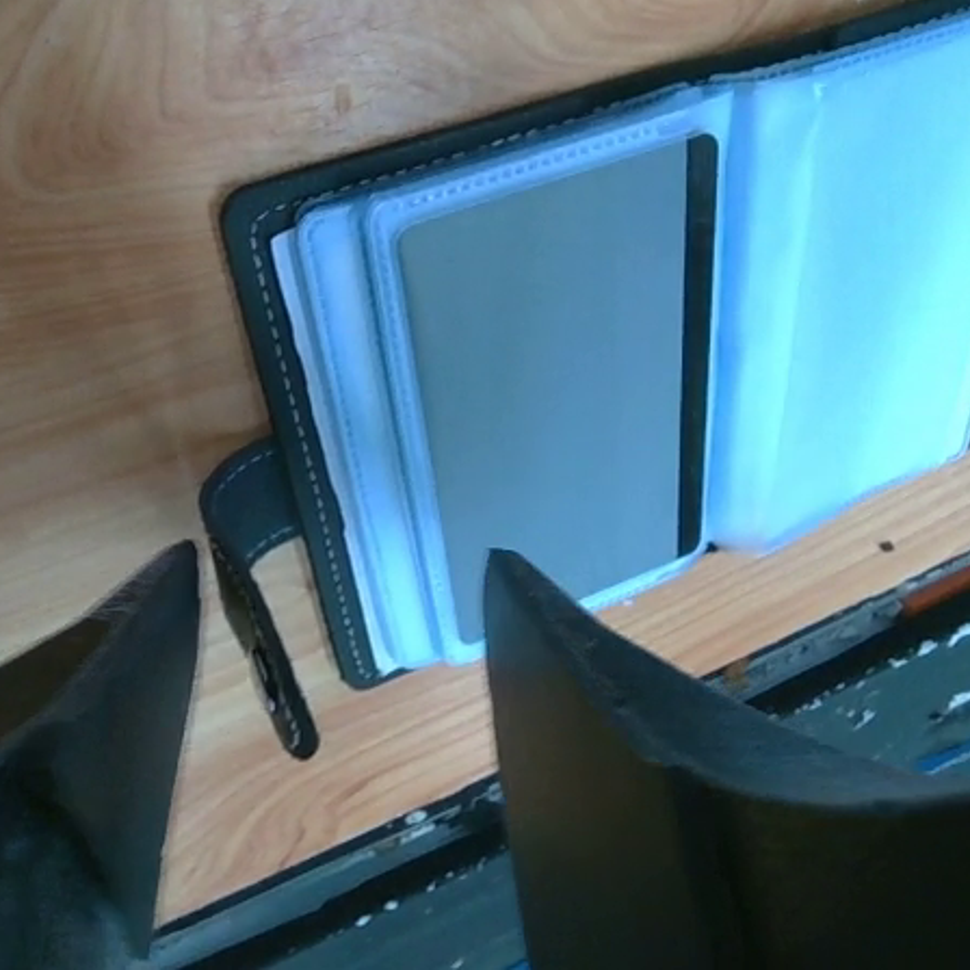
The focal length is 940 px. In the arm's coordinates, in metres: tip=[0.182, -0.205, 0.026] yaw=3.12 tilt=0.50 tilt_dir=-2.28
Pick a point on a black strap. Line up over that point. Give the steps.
Black strap: pixel (247, 505)
Where the gripper would land: (315, 524)
Offset right in the picture ≈ -0.011 m
Offset up in the picture ≈ 0.004 m
Picture right, in the arm's axes = (cos(yaw), sin(yaw)) = (cos(3.12), sin(3.12)) = (-1.000, 0.022)
Picture up, in the arm's axes = (-sin(yaw), cos(yaw)) = (-0.022, -1.000)
Move = offset right · picture right + offset up · picture up = -0.011 · (-1.000, 0.022) + 0.004 · (-0.022, -1.000) = (0.011, -0.004) m
Goal = tip + move = (0.182, -0.205) + (0.011, -0.004) = (0.193, -0.209) m
Distance to move = √(0.011² + (-0.004)²) = 0.012 m
Lined up before moving (within 0.02 m)? 0.012 < 0.02, so yes
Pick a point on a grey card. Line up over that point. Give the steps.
Grey card: pixel (546, 267)
Where the gripper would land: (315, 524)
Offset right in the picture ≈ 0.034 m
Offset up in the picture ≈ 0.044 m
Picture right, in the arm's axes = (cos(yaw), sin(yaw)) = (cos(3.12), sin(3.12)) = (-1.000, 0.022)
Picture up, in the arm's axes = (-sin(yaw), cos(yaw)) = (-0.022, -1.000)
Move = offset right · picture right + offset up · picture up = 0.034 · (-1.000, 0.022) + 0.044 · (-0.022, -1.000) = (-0.035, -0.043) m
Goal = tip + move = (0.182, -0.205) + (-0.035, -0.043) = (0.147, -0.248) m
Distance to move = √((-0.035)² + (-0.043)²) = 0.055 m
Lined up before moving (within 0.02 m)? 0.055 ≥ 0.02, so no
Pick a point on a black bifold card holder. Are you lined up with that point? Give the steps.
Black bifold card holder: pixel (628, 308)
Where the gripper would land: (315, 524)
Offset right in the picture ≈ 0.050 m
Offset up in the picture ≈ 0.036 m
Picture right, in the arm's axes = (cos(yaw), sin(yaw)) = (cos(3.12), sin(3.12)) = (-1.000, 0.022)
Picture up, in the arm's axes = (-sin(yaw), cos(yaw)) = (-0.022, -1.000)
Move = offset right · picture right + offset up · picture up = 0.050 · (-1.000, 0.022) + 0.036 · (-0.022, -1.000) = (-0.051, -0.035) m
Goal = tip + move = (0.182, -0.205) + (-0.051, -0.035) = (0.131, -0.240) m
Distance to move = √((-0.051)² + (-0.035)²) = 0.062 m
Lined up (within 0.02 m)? 0.062 ≥ 0.02, so no
